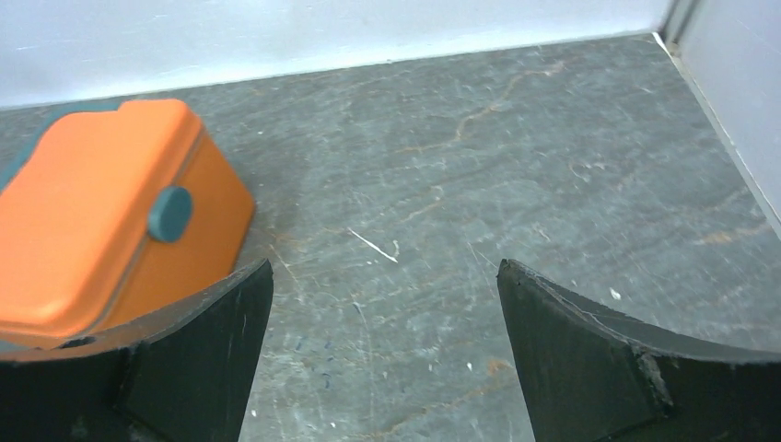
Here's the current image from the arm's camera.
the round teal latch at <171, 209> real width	0.03 m
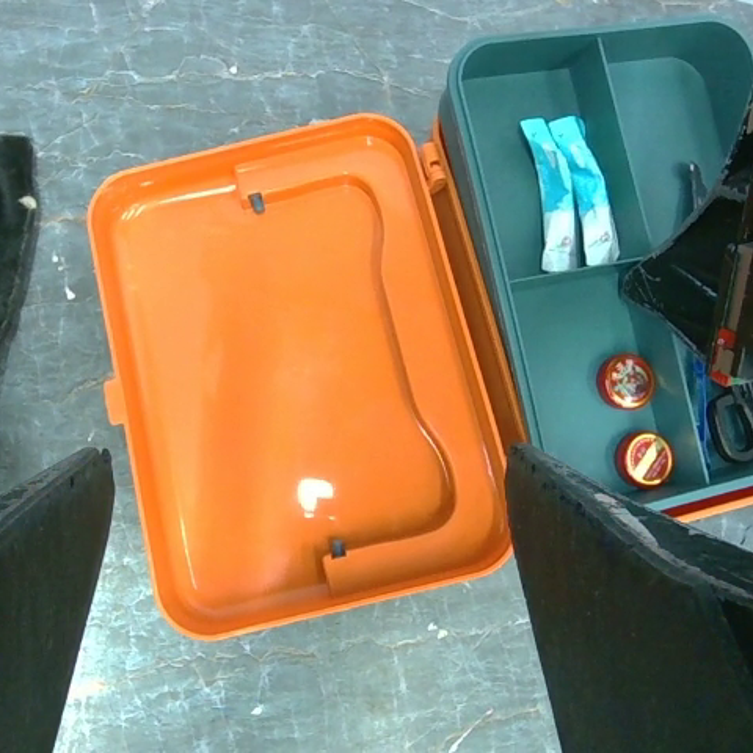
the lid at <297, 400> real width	0.16 m
